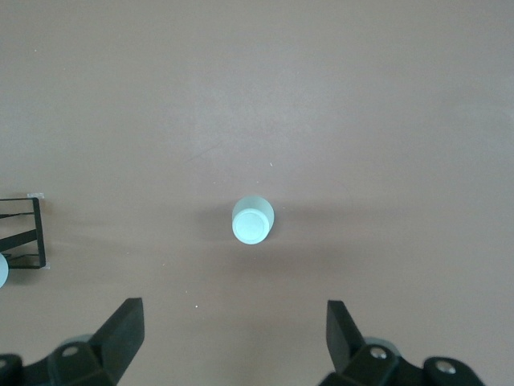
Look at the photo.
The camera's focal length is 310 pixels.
Input: Is the light blue cup at (252, 213) less than 42 centimetres from where the fingers end? (yes/no)
Output: Yes
